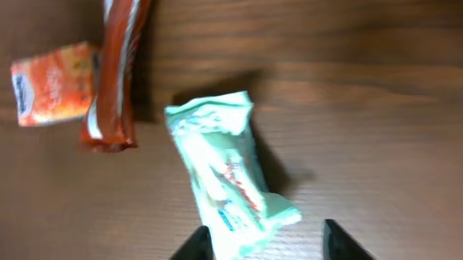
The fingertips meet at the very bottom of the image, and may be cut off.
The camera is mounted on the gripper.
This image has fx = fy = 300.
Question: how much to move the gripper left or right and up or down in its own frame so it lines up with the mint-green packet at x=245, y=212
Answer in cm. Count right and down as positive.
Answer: [-0.9, 4.5]

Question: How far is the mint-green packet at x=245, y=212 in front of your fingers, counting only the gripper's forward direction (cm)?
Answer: 7.7

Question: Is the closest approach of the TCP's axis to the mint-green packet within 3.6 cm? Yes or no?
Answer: no

